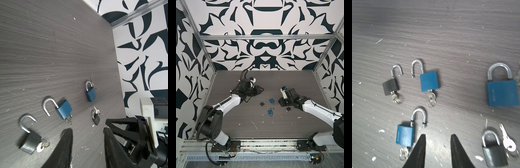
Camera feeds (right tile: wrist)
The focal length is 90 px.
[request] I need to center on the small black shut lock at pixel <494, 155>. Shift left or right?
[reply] Looks like right.
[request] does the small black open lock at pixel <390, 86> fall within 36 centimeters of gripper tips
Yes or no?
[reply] Yes
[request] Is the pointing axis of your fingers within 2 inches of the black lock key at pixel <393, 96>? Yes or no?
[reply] No
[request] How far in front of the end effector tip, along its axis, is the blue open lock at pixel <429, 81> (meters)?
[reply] Still 0.111 meters.
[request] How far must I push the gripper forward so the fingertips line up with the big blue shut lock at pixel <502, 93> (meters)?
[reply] Around 0.070 meters forward.
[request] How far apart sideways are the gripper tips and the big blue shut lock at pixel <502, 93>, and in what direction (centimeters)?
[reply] Around 10.7 centimeters right.
